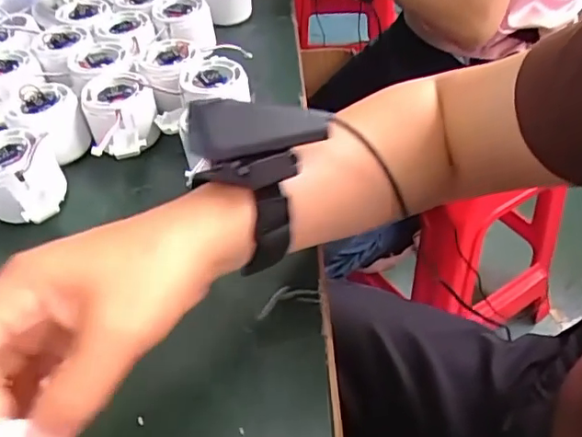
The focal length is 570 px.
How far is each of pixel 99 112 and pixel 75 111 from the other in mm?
28

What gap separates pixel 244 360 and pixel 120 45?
33.4 centimetres

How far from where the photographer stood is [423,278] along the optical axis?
3.434 ft

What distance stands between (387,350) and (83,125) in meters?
0.334

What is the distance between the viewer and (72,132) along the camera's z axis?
47.2 cm

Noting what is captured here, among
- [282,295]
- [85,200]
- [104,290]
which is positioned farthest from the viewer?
[85,200]

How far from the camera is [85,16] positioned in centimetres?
57.7

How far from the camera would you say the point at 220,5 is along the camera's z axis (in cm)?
63.4

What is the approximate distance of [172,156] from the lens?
48.2 cm

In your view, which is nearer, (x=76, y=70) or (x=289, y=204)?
(x=289, y=204)

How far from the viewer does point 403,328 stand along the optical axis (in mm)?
545

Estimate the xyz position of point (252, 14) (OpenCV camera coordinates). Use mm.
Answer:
(-46, -241, 665)

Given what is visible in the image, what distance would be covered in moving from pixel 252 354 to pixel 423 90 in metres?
0.209

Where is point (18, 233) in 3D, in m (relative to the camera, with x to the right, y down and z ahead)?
(-0.210, 0.011, 0.440)

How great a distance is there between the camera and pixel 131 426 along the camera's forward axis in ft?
1.048

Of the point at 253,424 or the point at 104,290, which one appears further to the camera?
the point at 253,424

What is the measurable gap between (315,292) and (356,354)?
0.557ft

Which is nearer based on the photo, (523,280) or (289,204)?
(289,204)

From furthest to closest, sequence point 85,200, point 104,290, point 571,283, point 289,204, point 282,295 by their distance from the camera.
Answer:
point 571,283 → point 85,200 → point 282,295 → point 289,204 → point 104,290

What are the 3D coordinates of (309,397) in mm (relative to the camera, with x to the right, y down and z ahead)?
(11, 103, 328)

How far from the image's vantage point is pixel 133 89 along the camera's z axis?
0.472 metres

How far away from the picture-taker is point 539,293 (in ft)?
3.758
